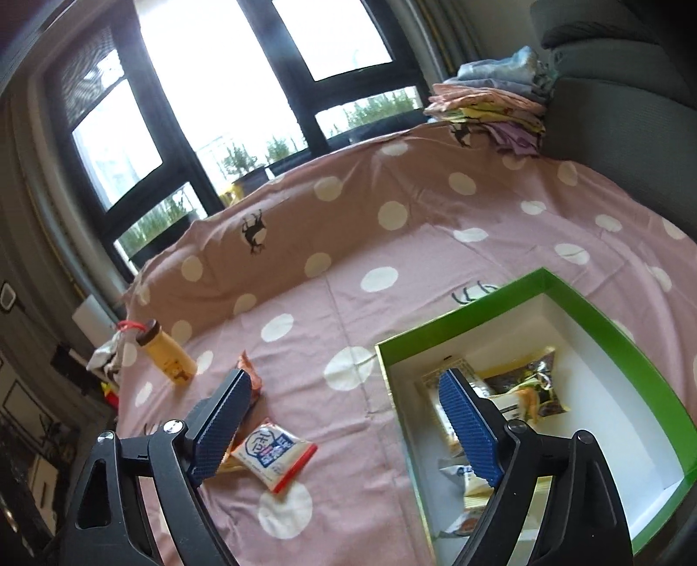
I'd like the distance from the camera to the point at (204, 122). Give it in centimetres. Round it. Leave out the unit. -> 97
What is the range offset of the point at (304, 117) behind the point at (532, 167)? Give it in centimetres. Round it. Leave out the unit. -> 54
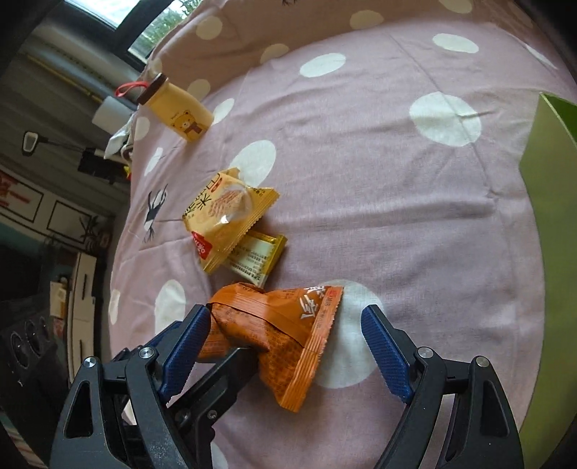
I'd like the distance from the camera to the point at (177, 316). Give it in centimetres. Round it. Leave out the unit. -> 21
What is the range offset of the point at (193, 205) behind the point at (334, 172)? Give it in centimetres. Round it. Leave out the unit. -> 3
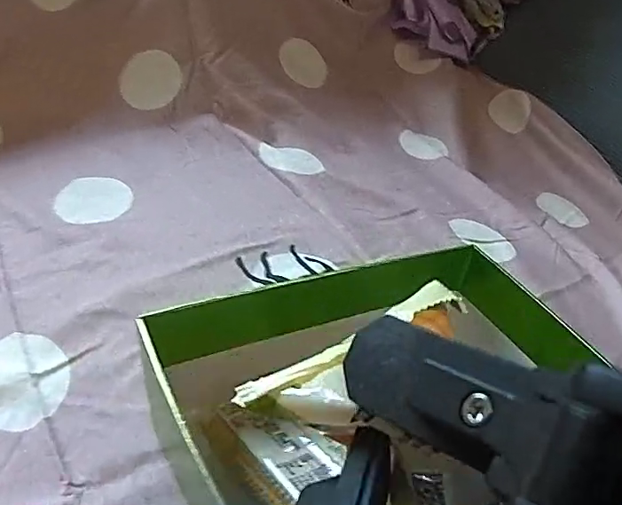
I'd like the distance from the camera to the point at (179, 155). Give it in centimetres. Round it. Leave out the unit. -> 50
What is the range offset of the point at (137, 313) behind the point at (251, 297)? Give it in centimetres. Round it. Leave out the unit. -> 8
